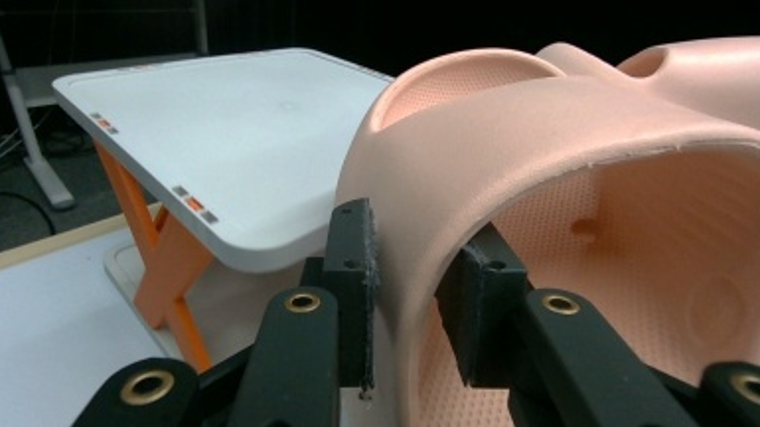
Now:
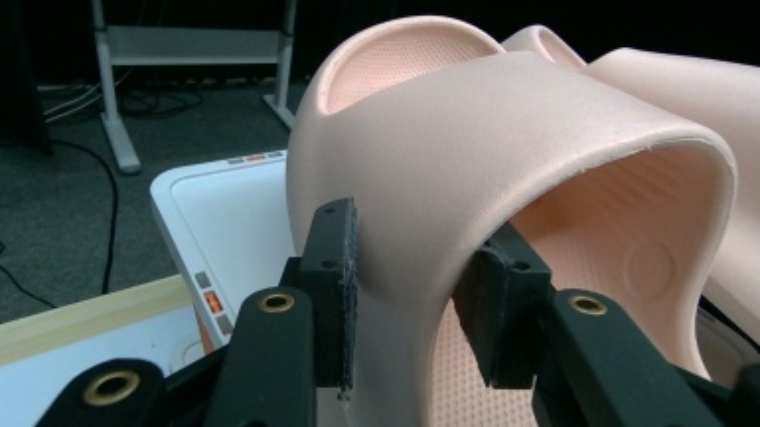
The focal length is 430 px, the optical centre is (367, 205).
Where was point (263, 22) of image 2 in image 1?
[177, 45]
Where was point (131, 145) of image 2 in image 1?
[61, 183]
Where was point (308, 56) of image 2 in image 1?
hidden
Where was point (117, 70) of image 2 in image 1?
[34, 113]
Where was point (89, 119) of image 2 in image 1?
[12, 166]
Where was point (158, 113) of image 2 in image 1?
[86, 150]
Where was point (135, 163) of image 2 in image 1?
[68, 198]
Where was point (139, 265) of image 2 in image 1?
hidden
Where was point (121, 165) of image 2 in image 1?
[53, 201]
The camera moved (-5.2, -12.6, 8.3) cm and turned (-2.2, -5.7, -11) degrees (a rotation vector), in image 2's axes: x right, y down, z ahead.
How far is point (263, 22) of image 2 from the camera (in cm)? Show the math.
Same point in image 1: (177, 45)
Lens distortion: small
With the camera's turn undone = (177, 45) rotated by (2.2, 5.7, 11) degrees = (258, 3)
Disparity in y = 3 − 22 = -19 px
Pixels from centre = 3 − 205 = -202 px
Depth = (focal length × move down − pixels from centre × move ahead) / disparity = (430 × (-12.6) − (-202) × 8.3) / (-19) = (-5418 − (-1676.6)) / (-19) = -3741.4 / (-19) = 196.9 cm
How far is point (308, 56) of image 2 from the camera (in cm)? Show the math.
Same point in image 1: hidden, so can't triangulate
Estimated depth ≈ 236.6 cm
